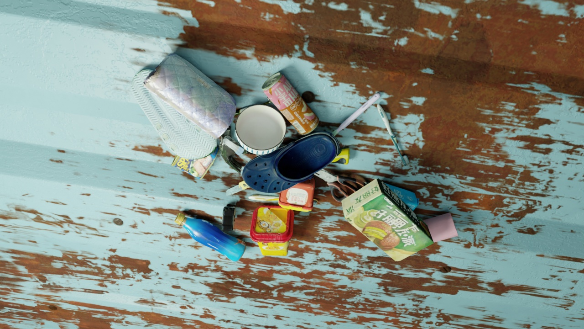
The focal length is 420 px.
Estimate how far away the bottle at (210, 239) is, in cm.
121.4
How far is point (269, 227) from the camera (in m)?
1.106
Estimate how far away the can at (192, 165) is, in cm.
105.8
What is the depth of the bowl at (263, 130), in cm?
97.5
